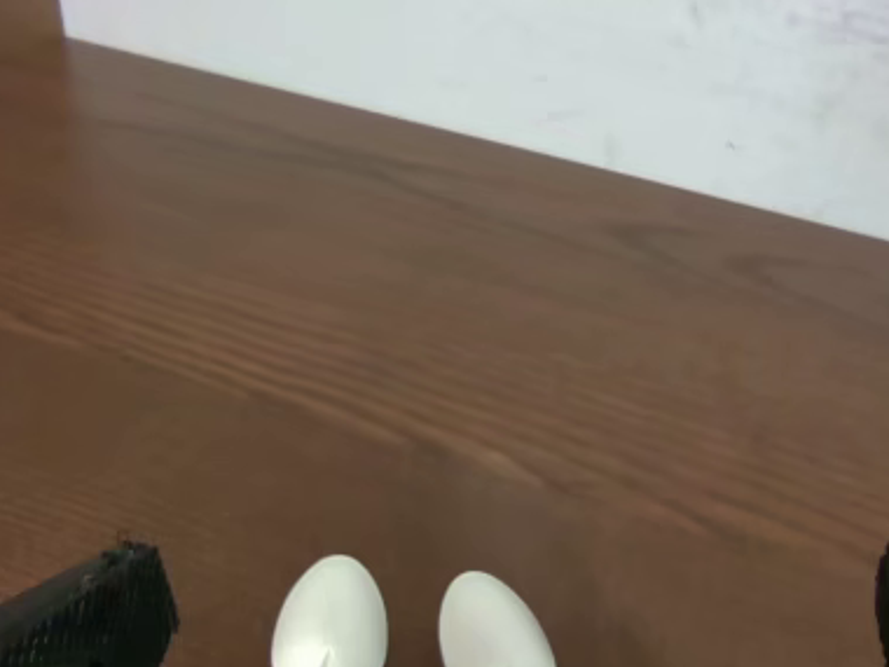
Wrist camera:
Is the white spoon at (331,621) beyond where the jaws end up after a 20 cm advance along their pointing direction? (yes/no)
No.
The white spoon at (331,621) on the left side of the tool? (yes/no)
Yes.
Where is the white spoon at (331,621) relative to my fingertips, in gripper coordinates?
Left: 6.2 cm / down: 13.3 cm / forward: 11.4 cm.
